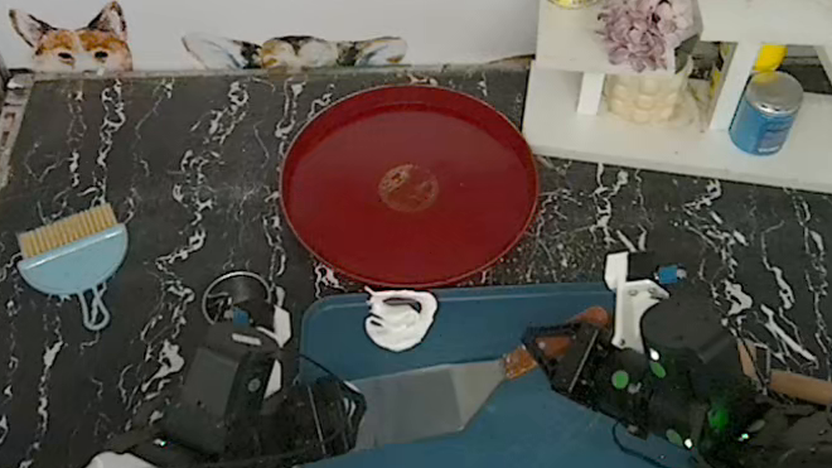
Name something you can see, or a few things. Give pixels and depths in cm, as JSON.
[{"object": "metal scraper wooden handle", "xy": [397, 409], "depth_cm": 88.8}, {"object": "white dough piece", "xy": [397, 319], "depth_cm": 98.8}, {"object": "round red tray", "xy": [409, 184], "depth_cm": 111.9}, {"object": "purple flower pot", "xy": [649, 33], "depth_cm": 96.7}, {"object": "white tiered shelf stand", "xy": [759, 68], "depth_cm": 108.5}, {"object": "blue bottle yellow cap", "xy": [765, 112], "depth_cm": 107.9}]
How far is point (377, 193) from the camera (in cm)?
111.8
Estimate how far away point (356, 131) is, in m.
1.19
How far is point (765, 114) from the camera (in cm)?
107.9
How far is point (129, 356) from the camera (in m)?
0.98
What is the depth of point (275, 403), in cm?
81.2
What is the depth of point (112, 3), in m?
1.19
